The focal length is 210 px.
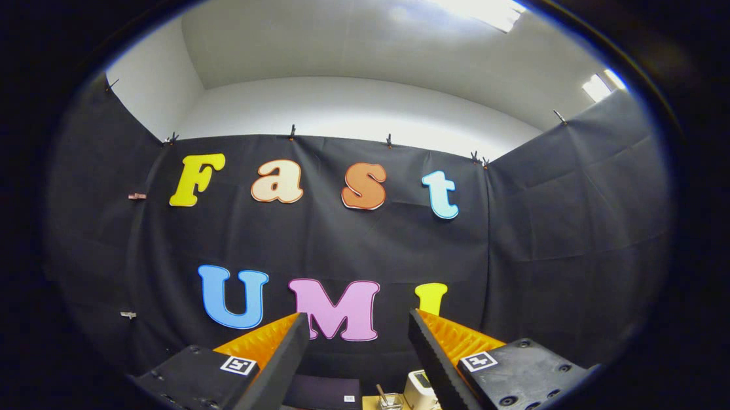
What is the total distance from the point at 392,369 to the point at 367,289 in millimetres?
451

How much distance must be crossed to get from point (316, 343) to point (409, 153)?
1.112 meters

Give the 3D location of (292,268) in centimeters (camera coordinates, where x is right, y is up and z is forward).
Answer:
(-27.7, -27.6, 75.6)

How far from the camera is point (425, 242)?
0.899 meters

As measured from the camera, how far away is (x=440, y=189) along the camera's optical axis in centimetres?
102.8

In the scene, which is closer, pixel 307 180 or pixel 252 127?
pixel 307 180

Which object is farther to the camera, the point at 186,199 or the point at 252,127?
the point at 252,127

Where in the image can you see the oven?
(318,403)

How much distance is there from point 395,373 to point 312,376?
352mm

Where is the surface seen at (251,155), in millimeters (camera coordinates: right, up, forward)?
(-547, 288, 913)

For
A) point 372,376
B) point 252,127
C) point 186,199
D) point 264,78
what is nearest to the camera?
point 372,376

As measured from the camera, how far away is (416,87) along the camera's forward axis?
2.127 m

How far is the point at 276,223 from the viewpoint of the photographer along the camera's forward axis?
2.672ft

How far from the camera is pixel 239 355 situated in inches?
2.54

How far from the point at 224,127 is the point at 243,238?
1464 mm

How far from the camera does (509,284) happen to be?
78.2cm

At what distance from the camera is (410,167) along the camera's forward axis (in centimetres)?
105.5

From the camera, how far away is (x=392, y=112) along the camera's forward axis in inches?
72.80
